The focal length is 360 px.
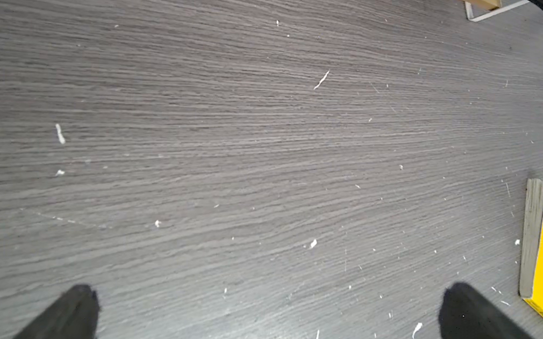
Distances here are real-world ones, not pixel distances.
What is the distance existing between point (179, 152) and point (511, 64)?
0.493m

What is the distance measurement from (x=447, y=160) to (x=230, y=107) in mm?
255

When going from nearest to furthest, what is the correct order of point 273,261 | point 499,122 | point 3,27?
point 3,27 < point 273,261 < point 499,122

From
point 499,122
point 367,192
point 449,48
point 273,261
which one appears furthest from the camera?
point 499,122

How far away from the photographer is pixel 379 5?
1.095ft

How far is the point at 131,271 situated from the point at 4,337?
0.055 m

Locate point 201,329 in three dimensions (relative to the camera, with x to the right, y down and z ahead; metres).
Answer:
(-0.040, 0.082, 0.222)

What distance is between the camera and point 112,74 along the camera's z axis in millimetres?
193

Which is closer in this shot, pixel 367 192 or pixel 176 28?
pixel 176 28

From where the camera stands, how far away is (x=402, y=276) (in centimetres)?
32.7

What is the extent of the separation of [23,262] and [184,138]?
9.5cm

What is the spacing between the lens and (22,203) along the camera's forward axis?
172mm

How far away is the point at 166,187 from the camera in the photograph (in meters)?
0.211

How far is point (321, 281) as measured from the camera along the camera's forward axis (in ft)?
0.905

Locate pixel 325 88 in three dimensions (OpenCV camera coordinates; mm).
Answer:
(44, -63, 286)

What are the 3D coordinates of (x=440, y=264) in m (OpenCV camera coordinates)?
(0.158, 0.079, 0.361)

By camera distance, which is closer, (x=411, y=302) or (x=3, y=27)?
(x=3, y=27)

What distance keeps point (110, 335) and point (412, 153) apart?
0.279m

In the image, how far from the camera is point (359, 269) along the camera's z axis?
298 millimetres

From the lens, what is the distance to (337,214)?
11.33 inches

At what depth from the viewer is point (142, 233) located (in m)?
0.203

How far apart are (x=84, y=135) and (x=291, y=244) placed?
5.83 inches
